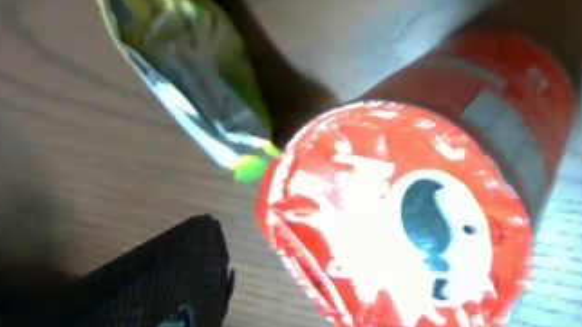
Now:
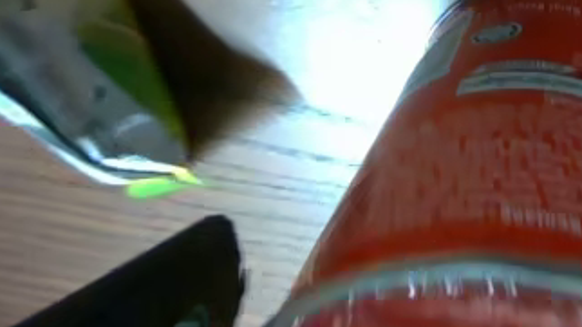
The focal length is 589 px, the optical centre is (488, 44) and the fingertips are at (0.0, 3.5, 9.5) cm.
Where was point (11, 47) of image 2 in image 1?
[184, 68]
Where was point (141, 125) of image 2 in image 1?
[248, 116]
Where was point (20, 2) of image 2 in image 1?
[190, 44]
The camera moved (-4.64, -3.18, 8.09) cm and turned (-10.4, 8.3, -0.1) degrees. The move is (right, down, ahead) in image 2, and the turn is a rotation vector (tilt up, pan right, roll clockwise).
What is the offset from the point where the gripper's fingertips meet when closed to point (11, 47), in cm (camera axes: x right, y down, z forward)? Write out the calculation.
Match in image 1: (184, 68)
Lens distortion: small
Without the rotation = (184, 68) rotated by (10.4, -8.3, 0.1) degrees = (62, -43)
Disparity in y = -43 - 47 = -90 px
Pixels from centre = -43 - 44 = -87 px
Depth = (focal length · move down - pixels from centre · move ahead) / disparity = (589 · (-3.18) - (-87) · 8.09) / (-90) = (-1873.02 - (-703.83)) / (-90) = -1169.19 / (-90) = 13.0 cm
Right of the camera ≈ -10.7 cm
Down from the camera ≈ 0.1 cm
Offset = (right, down, depth) - fingertips = (-10.7, 0.1, 13.0) - (0.0, 3.5, 9.5) = (-10.7, -3.4, 3.5) cm
Between the fingers? no
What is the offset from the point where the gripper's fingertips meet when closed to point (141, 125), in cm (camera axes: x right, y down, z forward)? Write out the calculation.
Match in image 1: (248, 116)
Lens distortion: small
Without the rotation = (248, 116) rotated by (10.4, -8.3, 0.1) degrees = (143, 9)
Disparity in y = 9 - 125 = -116 px
Pixels from centre = 9 - 44 = -35 px
Depth = (focal length · move down - pixels from centre · move ahead) / disparity = (589 · (-3.18) - (-35) · 8.09) / (-116) = (-1873.02 - (-283.15)) / (-116) = -1589.87 / (-116) = 13.7 cm
Right of the camera = (x - centre x) · depth / focal length = (141 - 488) · 13.7 / 589 = -8.1 cm
Down from the camera = (y - centre y) · depth / focal length = (125 - 44) · 13.7 / 589 = 1.9 cm
Offset = (right, down, depth) - fingertips = (-8.1, 1.9, 13.7) - (0.0, 3.5, 9.5) = (-8.1, -1.6, 4.2) cm
Between the fingers? no
